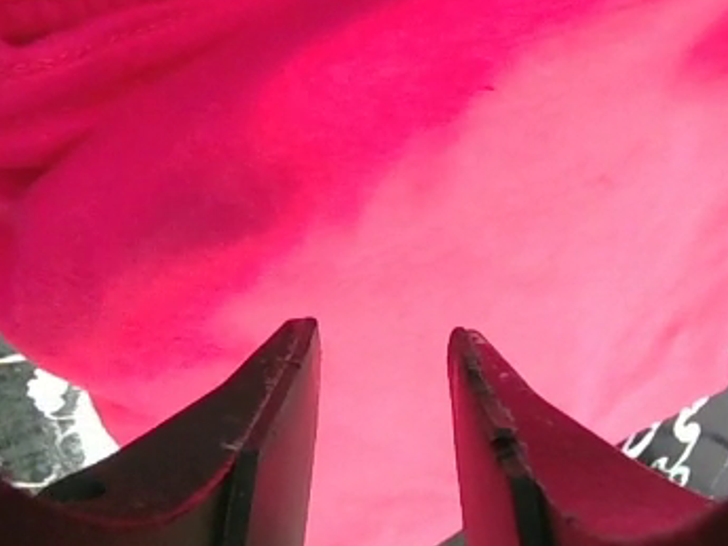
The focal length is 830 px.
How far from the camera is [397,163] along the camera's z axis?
0.152 metres

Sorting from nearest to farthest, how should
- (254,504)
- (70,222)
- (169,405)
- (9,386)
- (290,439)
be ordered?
1. (254,504)
2. (290,439)
3. (70,222)
4. (169,405)
5. (9,386)

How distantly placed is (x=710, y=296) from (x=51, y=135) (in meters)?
0.212

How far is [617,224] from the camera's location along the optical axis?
208 millimetres

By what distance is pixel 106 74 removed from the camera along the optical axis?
0.140 m

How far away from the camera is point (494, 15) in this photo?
141mm

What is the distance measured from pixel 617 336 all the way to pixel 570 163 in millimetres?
89

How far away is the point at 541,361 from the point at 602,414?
0.055 m

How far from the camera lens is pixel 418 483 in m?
0.255

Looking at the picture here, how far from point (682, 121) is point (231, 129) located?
0.110m

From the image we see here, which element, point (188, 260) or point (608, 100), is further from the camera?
point (608, 100)

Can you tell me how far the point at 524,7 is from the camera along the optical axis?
14.2 centimetres

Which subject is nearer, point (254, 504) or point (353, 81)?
point (254, 504)

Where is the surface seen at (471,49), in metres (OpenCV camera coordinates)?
(0.019, -0.039, 0.142)

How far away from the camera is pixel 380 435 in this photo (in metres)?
0.224

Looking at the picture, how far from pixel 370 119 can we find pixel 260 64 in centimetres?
2.1

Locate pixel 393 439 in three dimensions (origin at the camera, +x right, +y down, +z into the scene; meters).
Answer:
(0.008, 0.046, 0.230)

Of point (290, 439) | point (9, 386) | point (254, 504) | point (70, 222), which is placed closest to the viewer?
point (254, 504)

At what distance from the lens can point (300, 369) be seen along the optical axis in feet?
0.387

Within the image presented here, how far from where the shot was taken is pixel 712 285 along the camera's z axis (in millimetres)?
262

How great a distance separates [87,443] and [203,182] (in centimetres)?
10.1

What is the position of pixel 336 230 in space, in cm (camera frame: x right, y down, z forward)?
(-0.5, -0.8, 15.7)

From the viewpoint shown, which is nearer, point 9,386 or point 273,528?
point 273,528
